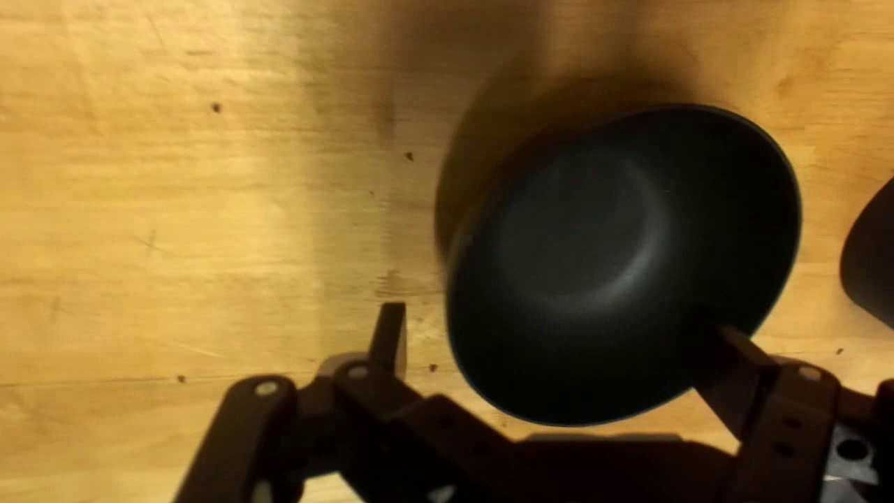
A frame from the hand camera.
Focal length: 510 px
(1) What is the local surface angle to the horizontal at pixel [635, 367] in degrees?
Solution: 73
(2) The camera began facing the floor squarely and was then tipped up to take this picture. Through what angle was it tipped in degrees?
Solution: 30
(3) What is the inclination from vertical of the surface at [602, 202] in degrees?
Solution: 89
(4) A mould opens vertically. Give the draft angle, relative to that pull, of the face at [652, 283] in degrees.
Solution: 46
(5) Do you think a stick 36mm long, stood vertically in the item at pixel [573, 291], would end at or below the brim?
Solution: yes
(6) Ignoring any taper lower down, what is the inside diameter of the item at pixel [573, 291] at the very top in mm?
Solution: 163
